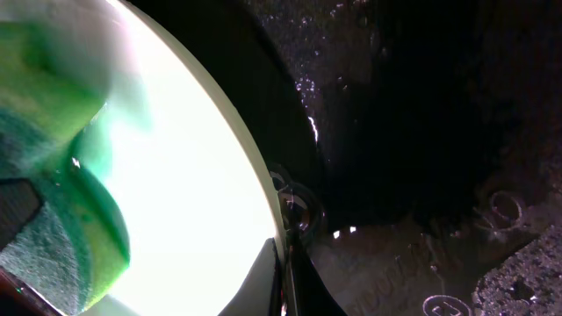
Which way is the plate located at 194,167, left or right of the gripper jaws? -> left
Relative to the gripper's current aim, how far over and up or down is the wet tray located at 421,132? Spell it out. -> right four centimetres and up five centimetres
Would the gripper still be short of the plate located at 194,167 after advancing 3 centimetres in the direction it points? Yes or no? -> no
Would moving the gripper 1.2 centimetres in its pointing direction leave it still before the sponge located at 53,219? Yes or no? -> yes
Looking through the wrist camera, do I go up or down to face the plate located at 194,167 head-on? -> up
